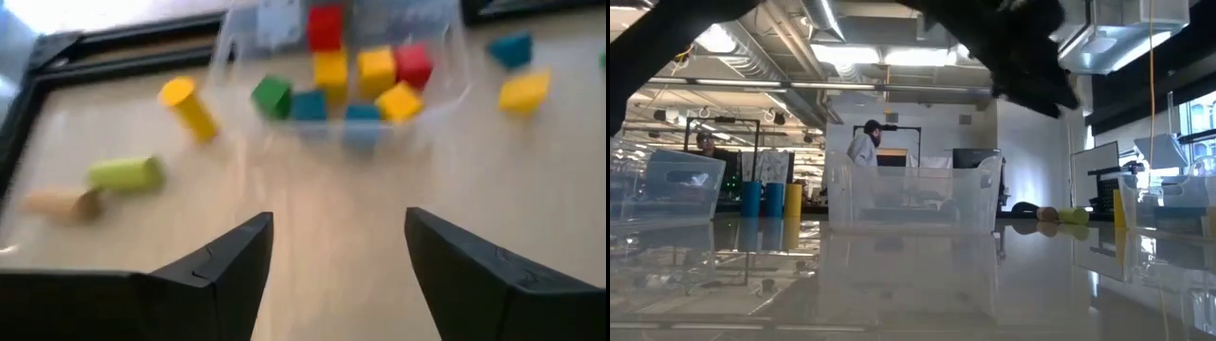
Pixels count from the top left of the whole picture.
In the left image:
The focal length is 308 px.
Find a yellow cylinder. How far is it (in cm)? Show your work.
Position in the image: (187, 107)
Endpoints: (172, 80), (203, 143)
Apparent size = √((203 − 172)² + (143 − 80)²) = 70 px
True size ≈ 6.6 cm
Depth = focal length × true size ÷ apparent size = 308 × 6.6 ÷ 70 = 29.0 cm
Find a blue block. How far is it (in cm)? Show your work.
Position in the image: (511, 49)
Endpoints: (506, 35), (517, 68)
Apparent size = √((517 − 506)² + (68 − 35)²) = 35 px
True size ≈ 3.3 cm
Depth = focal length × true size ÷ apparent size = 308 × 3.3 ÷ 35 = 29.0 cm
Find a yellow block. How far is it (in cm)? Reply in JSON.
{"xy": [525, 89], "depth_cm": 27.4}
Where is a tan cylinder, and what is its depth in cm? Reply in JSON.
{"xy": [59, 202], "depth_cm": 26.7}
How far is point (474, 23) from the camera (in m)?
0.33
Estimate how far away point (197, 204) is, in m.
0.28
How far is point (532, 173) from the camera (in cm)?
25.0
